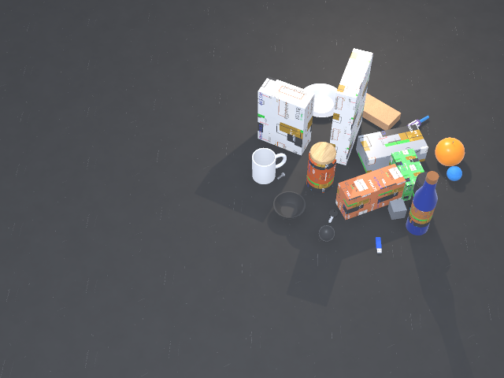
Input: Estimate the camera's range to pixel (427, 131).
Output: 2.27 m
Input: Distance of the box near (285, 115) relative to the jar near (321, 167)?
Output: 0.19 m
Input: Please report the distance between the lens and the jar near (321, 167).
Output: 2.03 m
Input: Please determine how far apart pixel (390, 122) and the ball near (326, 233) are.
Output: 0.45 m
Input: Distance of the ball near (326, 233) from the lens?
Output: 2.01 m
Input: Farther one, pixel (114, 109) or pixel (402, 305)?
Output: pixel (114, 109)
